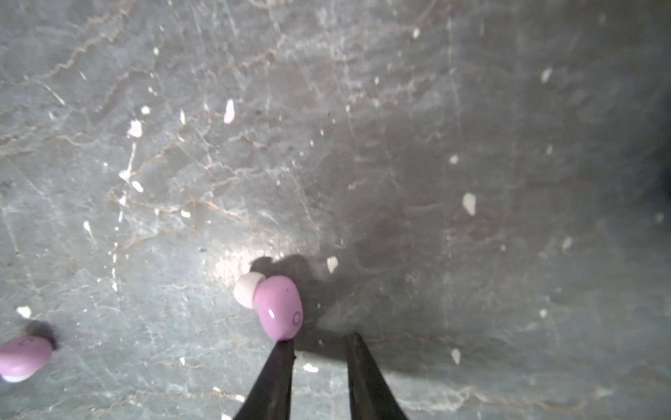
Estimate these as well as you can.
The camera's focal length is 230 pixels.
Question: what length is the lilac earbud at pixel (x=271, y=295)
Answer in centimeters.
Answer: 2.8 centimeters

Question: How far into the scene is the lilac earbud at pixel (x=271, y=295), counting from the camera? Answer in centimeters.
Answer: 8.5 centimeters

